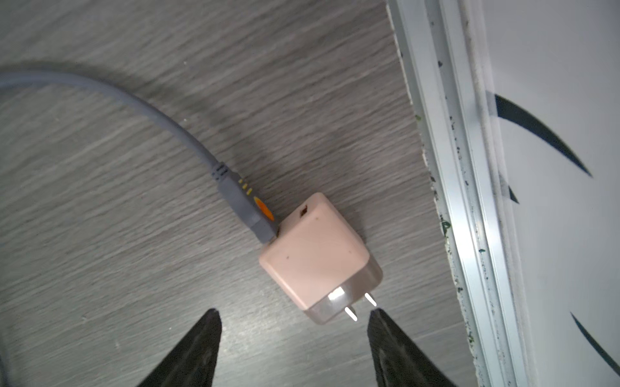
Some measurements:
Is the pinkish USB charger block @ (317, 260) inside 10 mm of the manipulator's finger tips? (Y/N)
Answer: N
